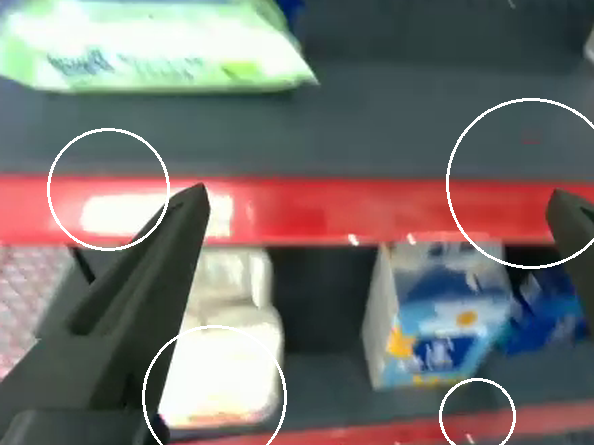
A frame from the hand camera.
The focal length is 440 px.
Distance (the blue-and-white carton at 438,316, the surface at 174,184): 34.3 centimetres
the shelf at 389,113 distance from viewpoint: 32.1 centimetres
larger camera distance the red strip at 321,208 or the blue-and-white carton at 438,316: The blue-and-white carton
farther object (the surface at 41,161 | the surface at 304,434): The surface at 304,434
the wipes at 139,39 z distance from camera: 29.4 centimetres
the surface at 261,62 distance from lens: 30.3 centimetres
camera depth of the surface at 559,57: 39.6 centimetres
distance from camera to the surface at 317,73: 35.6 centimetres
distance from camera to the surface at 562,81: 36.8 centimetres
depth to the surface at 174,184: 26.9 centimetres
